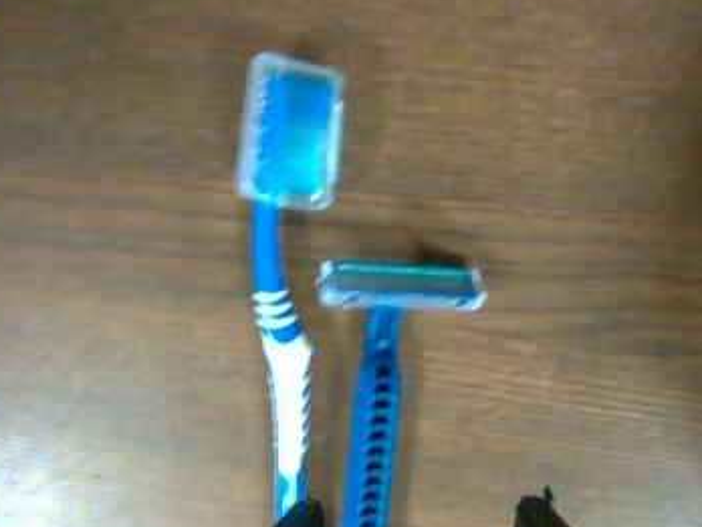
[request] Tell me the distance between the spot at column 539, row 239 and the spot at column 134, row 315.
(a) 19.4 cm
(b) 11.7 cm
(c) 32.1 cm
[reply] (b)
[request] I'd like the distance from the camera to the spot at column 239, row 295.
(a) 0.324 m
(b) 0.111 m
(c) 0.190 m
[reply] (c)
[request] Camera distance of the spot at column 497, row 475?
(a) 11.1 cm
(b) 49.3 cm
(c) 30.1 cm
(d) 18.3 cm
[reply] (d)
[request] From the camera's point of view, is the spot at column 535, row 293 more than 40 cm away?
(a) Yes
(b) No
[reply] (b)
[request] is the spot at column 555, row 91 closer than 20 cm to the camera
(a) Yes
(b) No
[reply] (a)
